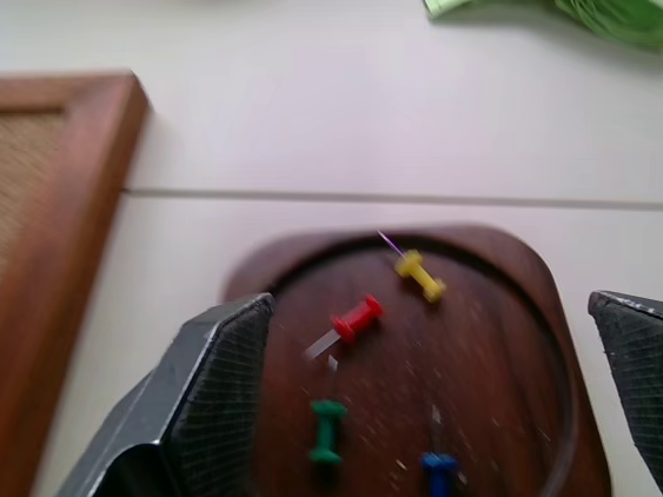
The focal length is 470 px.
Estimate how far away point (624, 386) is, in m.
0.087
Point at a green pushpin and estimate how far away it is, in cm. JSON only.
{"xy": [331, 411], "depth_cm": 14.5}
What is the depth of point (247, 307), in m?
0.089
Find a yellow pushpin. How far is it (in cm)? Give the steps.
Location: (409, 265)
Endpoints: (378, 233), (441, 295)
Span in the image = √((441 - 378)² + (295 - 233)²) = 88 px
True span ≈ 3.4 cm
Depth = focal length × true span / span in the image = 470 × 3.4 / 88 = 18.2 cm
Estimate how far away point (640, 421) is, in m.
0.083
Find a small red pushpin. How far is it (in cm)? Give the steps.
Location: (346, 326)
Endpoints: (335, 317), (350, 342)
Span in the image = √((350 - 335)² + (342 - 317)²) = 29 px
True span ≈ 1.0 cm
Depth = focal length × true span / span in the image = 470 × 1.0 / 29 = 16.2 cm
